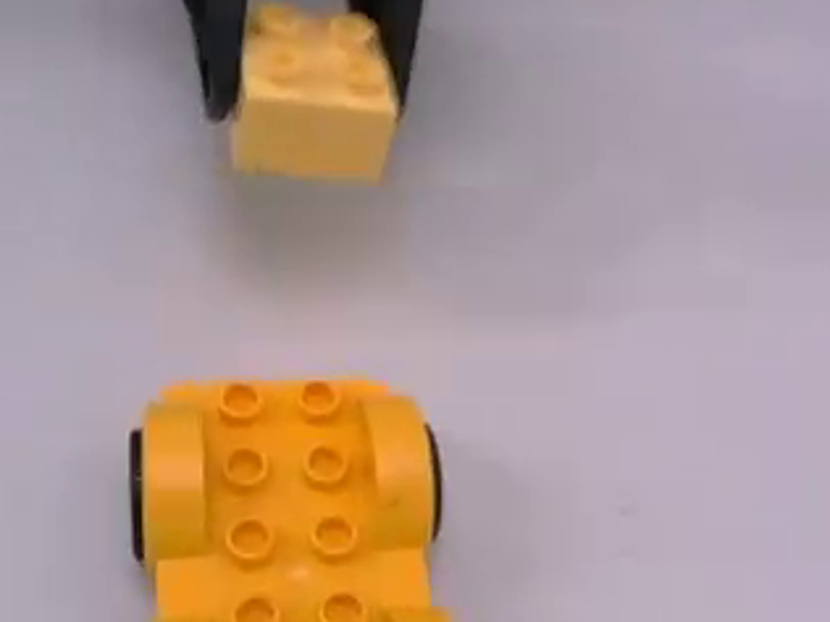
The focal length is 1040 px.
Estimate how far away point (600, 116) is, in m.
0.32
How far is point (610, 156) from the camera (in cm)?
30.5
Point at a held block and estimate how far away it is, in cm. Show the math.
Position in the image: (319, 122)
Endpoints: (243, 86), (397, 107)
Size in the image = sqrt((397 - 243)^2 + (107 - 86)^2) = 155 px
Physical size: about 3.2 cm
Depth = focal length * physical size / size in the image = 1040 * 3.2 / 155 = 21.5 cm
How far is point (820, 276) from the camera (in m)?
0.28
